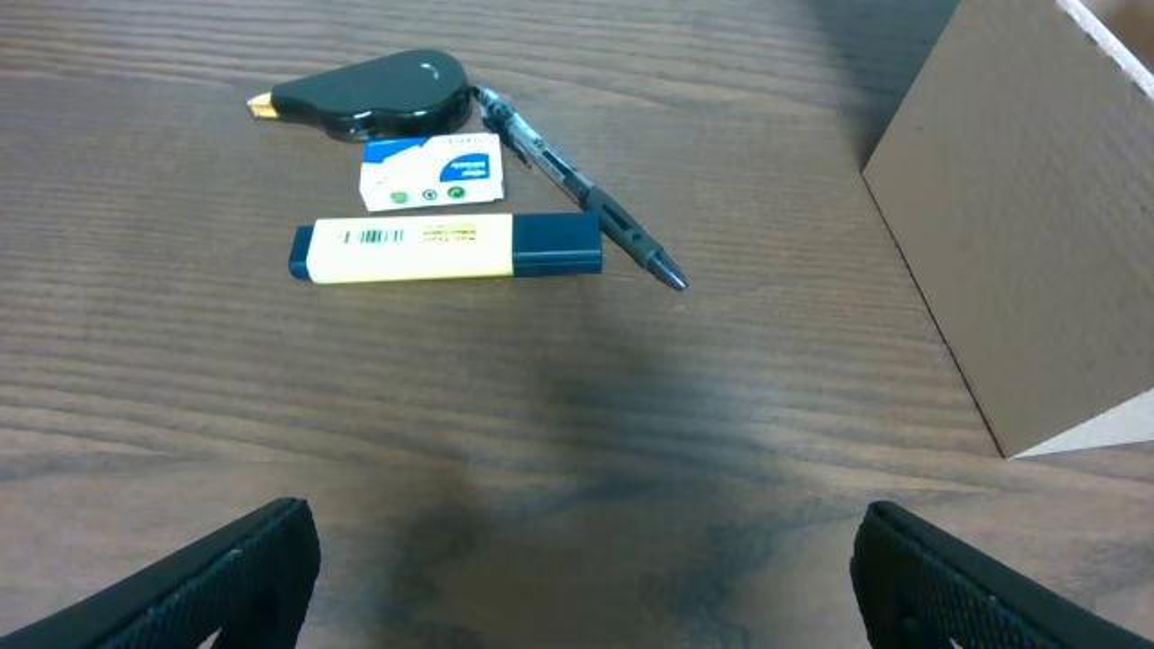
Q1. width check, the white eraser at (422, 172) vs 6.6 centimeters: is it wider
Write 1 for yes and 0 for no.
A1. 0

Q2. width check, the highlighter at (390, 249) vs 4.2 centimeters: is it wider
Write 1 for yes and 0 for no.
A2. 0

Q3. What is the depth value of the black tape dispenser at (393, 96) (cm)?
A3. roughly 25.3 centimeters

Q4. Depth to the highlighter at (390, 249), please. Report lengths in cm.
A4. roughly 21.4 centimeters

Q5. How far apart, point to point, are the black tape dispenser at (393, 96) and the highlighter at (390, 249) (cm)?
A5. roughly 8.2 centimeters

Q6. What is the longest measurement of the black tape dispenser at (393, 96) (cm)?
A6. roughly 9.9 centimeters

